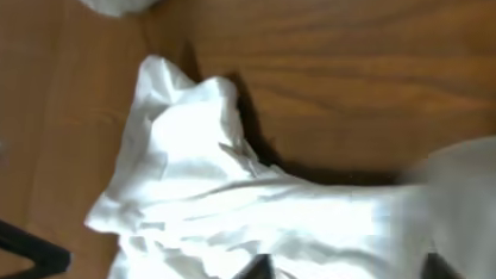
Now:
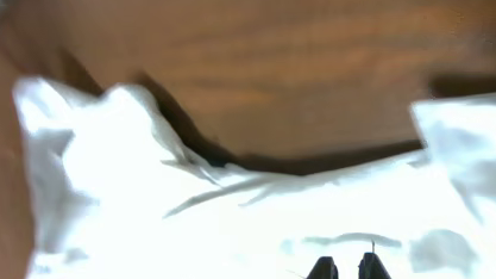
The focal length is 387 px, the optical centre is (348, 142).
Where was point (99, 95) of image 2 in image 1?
[198, 82]
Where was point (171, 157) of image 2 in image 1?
[229, 145]
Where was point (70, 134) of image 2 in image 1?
[165, 107]
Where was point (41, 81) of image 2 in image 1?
[162, 62]
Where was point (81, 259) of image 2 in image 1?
[133, 212]
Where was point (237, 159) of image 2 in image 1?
[283, 161]
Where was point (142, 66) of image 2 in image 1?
[238, 66]
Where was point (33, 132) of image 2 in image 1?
[141, 100]
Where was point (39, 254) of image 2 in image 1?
[105, 198]
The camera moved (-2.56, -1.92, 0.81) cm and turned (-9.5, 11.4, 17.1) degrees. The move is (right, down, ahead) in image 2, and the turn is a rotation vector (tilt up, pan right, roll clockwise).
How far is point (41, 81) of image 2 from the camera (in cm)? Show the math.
Same point in image 1: (162, 62)
Lens distortion: too large to triangulate
Depth ≈ 30.0 cm
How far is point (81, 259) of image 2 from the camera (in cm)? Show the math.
Same point in image 1: (133, 212)
Lens distortion: small
With the camera's turn undone = (133, 212) rotated by (9.5, -11.4, -17.1) degrees = (54, 231)
Parallax in y = 231 - 259 = -28 px
Pixels from centre = 231 - 142 = 89 px
Depth = (focal length · move down - pixels from centre · move ahead) / parallax = (387 · (-1.92) - 89 · 0.81) / (-28) = (-743.04 - 72.09) / (-28) = -815.13 / (-28) = 29.1 cm
